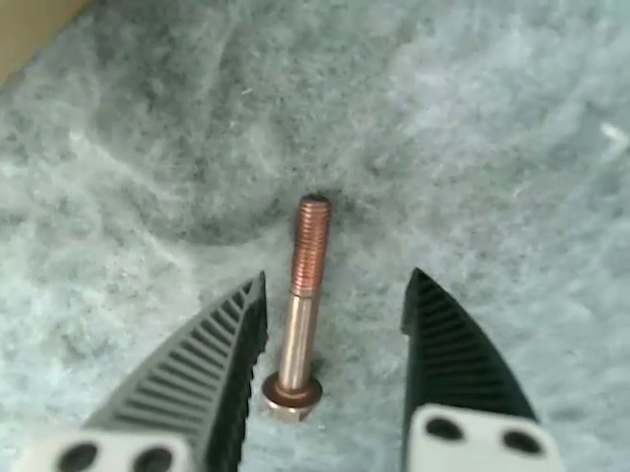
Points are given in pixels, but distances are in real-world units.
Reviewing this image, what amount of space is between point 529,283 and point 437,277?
1.12 inches

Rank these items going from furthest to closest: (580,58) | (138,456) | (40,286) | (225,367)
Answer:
(40,286)
(580,58)
(225,367)
(138,456)

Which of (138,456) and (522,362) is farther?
(522,362)

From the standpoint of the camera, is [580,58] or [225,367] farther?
[580,58]

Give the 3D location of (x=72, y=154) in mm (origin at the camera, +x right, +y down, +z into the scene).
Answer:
(-69, -24, 127)

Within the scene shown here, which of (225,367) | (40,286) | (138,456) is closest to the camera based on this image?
(138,456)

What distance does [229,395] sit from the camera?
0.09 metres

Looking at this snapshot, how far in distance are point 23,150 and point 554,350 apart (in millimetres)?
175

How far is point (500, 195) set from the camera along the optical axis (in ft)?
0.43

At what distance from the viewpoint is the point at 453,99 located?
12.2cm

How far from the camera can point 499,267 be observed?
138 mm

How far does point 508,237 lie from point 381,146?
0.158 feet

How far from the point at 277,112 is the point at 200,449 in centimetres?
8.7

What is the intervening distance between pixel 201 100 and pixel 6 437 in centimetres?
14.3

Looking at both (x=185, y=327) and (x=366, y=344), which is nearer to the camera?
(x=185, y=327)

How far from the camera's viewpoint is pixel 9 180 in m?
0.13

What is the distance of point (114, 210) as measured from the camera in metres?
0.13

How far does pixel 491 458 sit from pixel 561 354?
3.80 inches

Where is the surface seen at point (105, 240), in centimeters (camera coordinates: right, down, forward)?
(-6.3, 0.1, 13.5)

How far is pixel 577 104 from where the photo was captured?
4.78 inches

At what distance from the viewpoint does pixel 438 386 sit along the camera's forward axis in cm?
8.6

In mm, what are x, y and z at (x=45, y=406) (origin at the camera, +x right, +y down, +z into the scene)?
(-94, 59, 156)

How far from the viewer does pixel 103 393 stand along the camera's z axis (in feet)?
0.51
